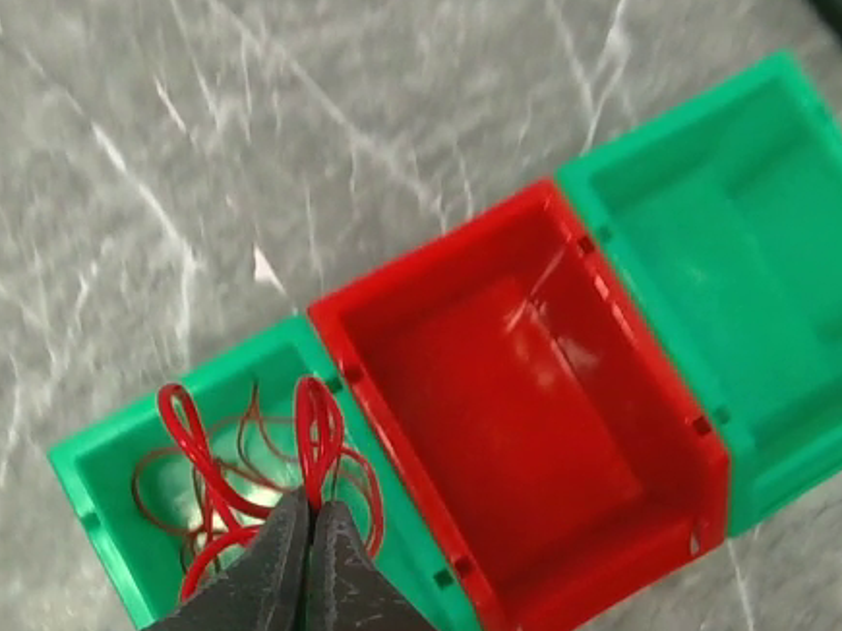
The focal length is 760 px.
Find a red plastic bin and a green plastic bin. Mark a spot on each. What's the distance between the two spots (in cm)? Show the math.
Red plastic bin: at (552, 446), depth ≈ 38.1 cm
Green plastic bin: at (810, 320), depth ≈ 38.0 cm
Difference in the image plane ≈ 14.6 cm
Depth difference = 38.1 − 38.0 = 0.1 cm
Total distance = √(difference in the image plane² + depth difference²) = √(14.6² + 0.1²) = 14.6 cm
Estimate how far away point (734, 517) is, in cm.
33.6
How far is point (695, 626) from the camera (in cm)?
37.2
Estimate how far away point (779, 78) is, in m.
0.327
